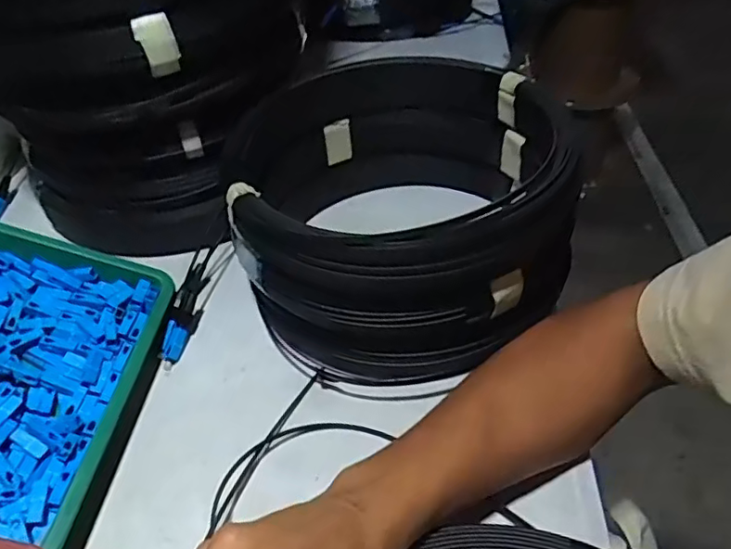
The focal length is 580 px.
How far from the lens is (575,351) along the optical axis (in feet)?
1.148

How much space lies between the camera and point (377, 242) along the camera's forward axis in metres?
0.339

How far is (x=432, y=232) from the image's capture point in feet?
1.112

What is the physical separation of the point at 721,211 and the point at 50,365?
5.743 ft

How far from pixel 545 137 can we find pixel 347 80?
18.0 centimetres

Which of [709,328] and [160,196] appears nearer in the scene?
[709,328]

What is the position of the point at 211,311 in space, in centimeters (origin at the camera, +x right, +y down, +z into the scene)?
(-12.8, 3.0, 48.5)

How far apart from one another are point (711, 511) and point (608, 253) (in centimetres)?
59.3

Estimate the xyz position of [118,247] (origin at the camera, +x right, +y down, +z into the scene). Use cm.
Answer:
(-23.8, -2.6, 56.1)

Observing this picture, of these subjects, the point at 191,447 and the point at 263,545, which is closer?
the point at 263,545

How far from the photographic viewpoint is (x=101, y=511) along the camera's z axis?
36.7 centimetres

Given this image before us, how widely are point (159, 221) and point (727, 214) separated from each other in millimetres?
1651

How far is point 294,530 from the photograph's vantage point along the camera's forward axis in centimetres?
24.2

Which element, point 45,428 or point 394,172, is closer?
point 45,428

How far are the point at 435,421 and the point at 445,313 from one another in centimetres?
7.3

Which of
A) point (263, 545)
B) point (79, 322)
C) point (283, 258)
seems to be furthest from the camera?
point (79, 322)

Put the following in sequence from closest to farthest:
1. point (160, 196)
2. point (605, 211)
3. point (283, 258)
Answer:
point (283, 258) < point (160, 196) < point (605, 211)

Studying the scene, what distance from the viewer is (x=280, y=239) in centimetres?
36.3

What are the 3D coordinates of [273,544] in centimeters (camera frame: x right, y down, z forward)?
(-3.5, 10.4, 22.4)

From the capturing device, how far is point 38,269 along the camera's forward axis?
46.2 cm

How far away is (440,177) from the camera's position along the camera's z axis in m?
0.583

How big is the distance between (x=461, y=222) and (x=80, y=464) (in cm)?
28.2

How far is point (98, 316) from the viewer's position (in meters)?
0.451
